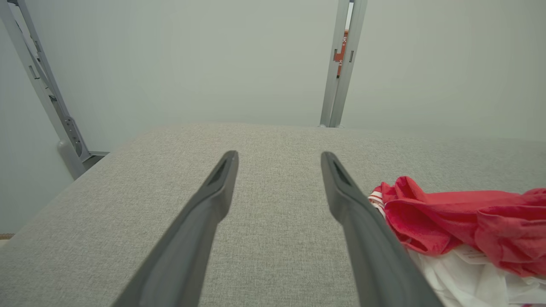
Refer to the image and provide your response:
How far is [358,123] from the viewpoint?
78.8cm

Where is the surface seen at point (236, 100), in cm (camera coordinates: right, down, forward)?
(-13.7, -16.6, 75.8)

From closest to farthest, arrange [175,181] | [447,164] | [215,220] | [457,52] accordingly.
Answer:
[215,220] < [175,181] < [447,164] < [457,52]

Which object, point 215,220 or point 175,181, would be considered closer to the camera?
point 215,220

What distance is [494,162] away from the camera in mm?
360

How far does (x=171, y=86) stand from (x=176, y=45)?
0.141 metres

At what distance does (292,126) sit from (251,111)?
356 mm

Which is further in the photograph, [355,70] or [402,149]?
[355,70]

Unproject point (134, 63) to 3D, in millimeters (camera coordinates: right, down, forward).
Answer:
(-482, -284, 698)

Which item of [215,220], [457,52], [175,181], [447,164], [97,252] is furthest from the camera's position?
[457,52]

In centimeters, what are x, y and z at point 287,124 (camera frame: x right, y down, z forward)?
(5.2, -8.5, 79.8)

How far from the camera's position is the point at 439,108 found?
2.460ft

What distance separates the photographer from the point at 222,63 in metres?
0.693

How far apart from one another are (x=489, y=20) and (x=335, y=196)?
3.012 feet

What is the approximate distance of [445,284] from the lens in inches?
6.93

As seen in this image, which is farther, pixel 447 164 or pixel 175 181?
pixel 447 164

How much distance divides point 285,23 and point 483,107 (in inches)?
31.02

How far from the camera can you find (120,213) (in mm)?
243

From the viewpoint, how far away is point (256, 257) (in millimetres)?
202

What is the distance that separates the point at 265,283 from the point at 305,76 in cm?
64.8

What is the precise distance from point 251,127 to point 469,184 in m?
0.385

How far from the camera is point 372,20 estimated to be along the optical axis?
61.8 centimetres

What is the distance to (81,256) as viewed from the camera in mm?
196
